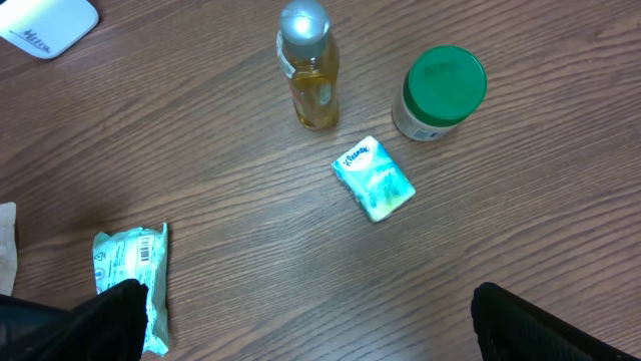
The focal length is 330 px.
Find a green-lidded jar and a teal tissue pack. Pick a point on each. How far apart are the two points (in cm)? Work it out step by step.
Green-lidded jar: at (442, 94), depth: about 26.9 cm
Teal tissue pack: at (368, 171), depth: about 32.1 cm
Offset in the image plane: about 8.3 cm
Depth offset = 32.1 - 26.9 = 5.2 cm
Total distance = sqrt(offset in the image plane^2 + depth offset^2) = sqrt(8.3^2 + 5.2^2) = 9.8 cm
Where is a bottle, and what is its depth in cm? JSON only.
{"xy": [305, 44], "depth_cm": 20.3}
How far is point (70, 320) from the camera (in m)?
0.068
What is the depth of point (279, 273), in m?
0.343
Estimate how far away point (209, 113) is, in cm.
36.6
